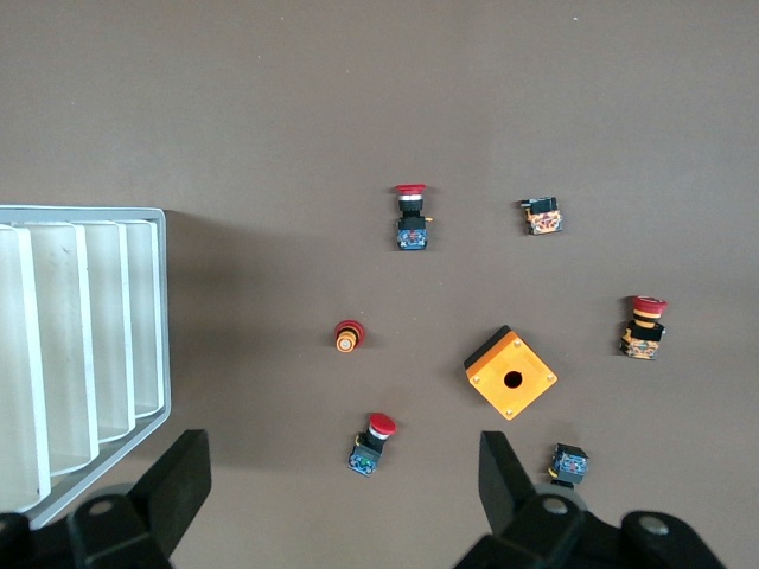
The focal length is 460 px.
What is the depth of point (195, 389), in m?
0.631
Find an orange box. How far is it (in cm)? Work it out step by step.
Location: (504, 370)
Edge pixels: (484, 396), (531, 351)
Apparent size = sqrt((531 - 484)**2 + (396 - 351)**2) = 65 px
Actual size ~ 7.7 cm
Depth = focal length * actual size / apparent size = 460 * 7.7 / 65 = 54.5 cm
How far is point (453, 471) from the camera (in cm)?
63.1
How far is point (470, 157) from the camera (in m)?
0.560
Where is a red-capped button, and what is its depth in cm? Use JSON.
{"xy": [381, 421], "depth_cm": 60.3}
